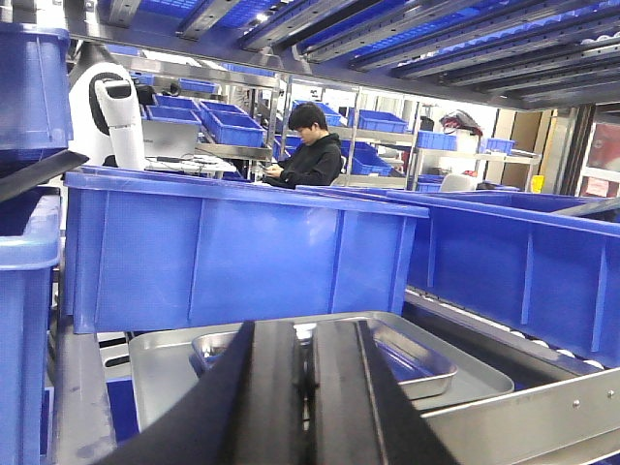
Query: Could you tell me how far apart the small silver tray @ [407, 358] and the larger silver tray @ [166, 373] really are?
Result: Straight line: 0.272 m.
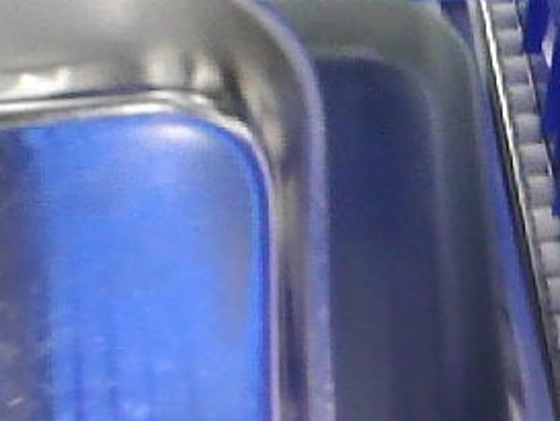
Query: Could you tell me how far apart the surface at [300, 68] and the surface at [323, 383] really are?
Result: Straight line: 0.078 m.
